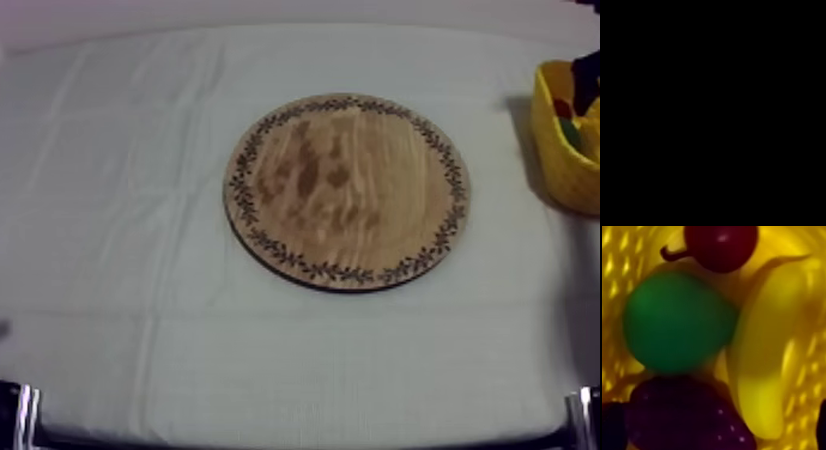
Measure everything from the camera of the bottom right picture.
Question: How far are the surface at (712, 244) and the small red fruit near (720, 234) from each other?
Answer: 0.7 cm

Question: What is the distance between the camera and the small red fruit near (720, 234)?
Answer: 16.9 cm

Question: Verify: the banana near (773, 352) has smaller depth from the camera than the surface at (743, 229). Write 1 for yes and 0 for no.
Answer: 0

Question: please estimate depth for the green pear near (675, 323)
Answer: 17.1 cm

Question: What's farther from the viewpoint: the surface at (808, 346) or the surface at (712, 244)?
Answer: the surface at (808, 346)

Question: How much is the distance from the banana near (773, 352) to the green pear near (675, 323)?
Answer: 7.4 cm

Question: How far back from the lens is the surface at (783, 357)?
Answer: 21.7 cm

